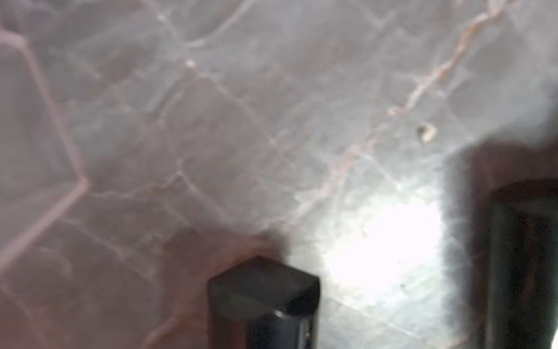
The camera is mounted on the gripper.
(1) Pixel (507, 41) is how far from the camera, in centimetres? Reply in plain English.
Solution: Seen from the camera, pixel (507, 41) lies at a depth of 8.1 cm.
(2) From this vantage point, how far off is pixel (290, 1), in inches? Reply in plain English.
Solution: Pixel (290, 1) is at a depth of 2.9 in.
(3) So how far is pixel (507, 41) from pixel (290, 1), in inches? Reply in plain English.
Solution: The straight-line distance between pixel (507, 41) and pixel (290, 1) is 1.6 in.
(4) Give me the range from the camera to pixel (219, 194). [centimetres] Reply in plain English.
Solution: Pixel (219, 194) has a depth from the camera of 7.8 cm.
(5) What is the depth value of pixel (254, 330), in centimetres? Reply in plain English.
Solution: The camera sees pixel (254, 330) at a depth of 6.6 cm.
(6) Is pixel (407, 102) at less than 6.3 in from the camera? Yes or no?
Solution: yes
